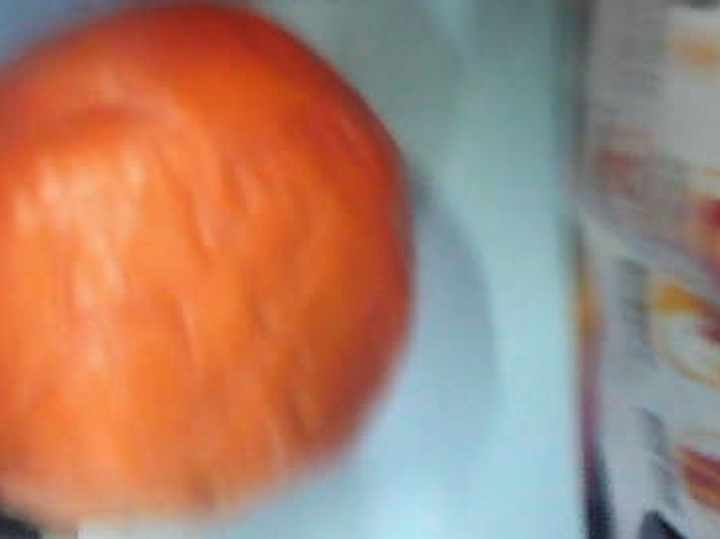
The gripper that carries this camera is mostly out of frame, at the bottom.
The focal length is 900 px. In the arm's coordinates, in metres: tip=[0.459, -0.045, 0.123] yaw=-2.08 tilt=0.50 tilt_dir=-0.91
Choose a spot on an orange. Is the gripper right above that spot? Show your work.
Orange: pixel (147, 264)
Spot straight below the gripper: (264, 448)
Offset right in the image ≈ -0.015 m
Offset up in the image ≈ 0.025 m
Image right, in the arm's axes = (cos(yaw), sin(yaw)) = (cos(-2.08), sin(-2.08)) = (-0.487, -0.873)
Image up, in the arm's axes = (-sin(yaw), cos(yaw)) = (0.873, -0.487)
Move = offset right · image right + offset up · image up = -0.015 · (-0.487, -0.873) + 0.025 · (0.873, -0.487) = (0.029, 0.001) m
New position = tip + move = (0.459, -0.045) + (0.029, 0.001) = (0.488, -0.044) m
Length of the move = √(0.029² + 0.001²) = 0.029 m
Lined up (within 0.02 m)? 0.029 ≥ 0.02, so no
